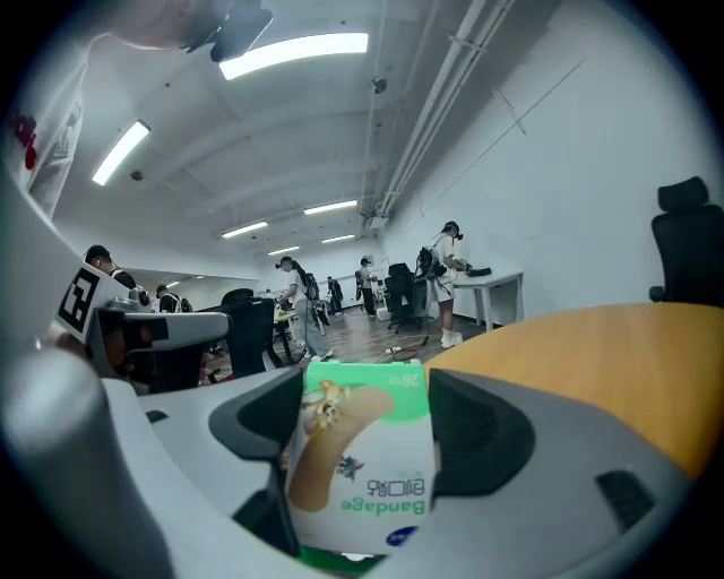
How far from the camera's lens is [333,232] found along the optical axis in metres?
5.315

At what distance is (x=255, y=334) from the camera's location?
0.947 m

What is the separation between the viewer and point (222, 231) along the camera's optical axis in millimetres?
3736

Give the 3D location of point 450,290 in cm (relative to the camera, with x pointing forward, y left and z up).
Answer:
(168.7, -90.4, -2.1)

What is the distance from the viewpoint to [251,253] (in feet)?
15.832

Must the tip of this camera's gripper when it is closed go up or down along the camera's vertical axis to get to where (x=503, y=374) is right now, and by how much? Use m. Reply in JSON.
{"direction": "down", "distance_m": 0.129}

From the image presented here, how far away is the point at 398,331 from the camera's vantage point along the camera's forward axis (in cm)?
267.0

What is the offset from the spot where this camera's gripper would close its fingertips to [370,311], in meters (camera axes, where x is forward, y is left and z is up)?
(4.074, -0.144, -0.528)

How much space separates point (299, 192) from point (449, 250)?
3.434 metres

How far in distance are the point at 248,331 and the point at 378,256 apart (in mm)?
4834

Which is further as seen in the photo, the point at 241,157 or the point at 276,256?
the point at 276,256

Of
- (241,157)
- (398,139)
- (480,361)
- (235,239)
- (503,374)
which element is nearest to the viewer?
(503,374)

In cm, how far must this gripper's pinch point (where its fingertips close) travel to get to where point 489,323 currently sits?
167.5

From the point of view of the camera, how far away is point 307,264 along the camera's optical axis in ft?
16.949

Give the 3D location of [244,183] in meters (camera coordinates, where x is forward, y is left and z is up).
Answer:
(2.574, 2.303, 2.006)

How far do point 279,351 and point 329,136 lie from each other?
368.4 cm

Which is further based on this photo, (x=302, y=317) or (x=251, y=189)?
(x=251, y=189)

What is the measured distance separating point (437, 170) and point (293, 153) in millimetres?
2361

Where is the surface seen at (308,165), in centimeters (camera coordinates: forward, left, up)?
(270.3, 105.9, 229.2)

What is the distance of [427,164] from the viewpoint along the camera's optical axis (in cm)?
239.7

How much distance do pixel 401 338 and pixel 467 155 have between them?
254.8 centimetres

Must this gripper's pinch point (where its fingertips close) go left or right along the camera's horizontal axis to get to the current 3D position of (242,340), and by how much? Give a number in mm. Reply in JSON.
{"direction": "left", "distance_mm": 736}

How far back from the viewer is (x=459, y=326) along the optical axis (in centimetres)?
225.3

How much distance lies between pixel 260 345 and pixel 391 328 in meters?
2.267

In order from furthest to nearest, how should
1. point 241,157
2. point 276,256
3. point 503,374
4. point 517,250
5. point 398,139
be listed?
1. point 276,256
2. point 398,139
3. point 241,157
4. point 517,250
5. point 503,374

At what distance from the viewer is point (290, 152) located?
89.19 inches
